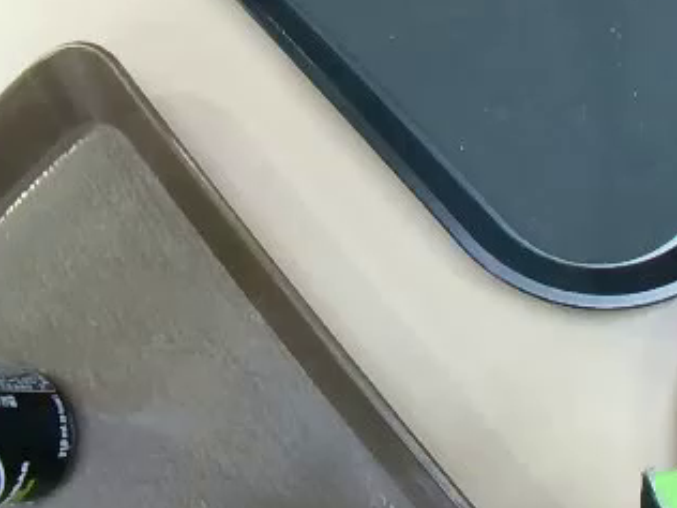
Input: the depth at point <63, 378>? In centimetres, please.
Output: 26.9 centimetres
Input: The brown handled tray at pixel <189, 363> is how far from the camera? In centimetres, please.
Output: 25.8 centimetres
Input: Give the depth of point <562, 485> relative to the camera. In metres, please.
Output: 0.227 metres
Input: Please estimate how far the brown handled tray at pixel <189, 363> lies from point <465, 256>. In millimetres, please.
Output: 99 millimetres
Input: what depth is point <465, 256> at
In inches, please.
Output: 9.7 inches
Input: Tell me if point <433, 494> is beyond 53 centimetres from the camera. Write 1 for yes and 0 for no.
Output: 0
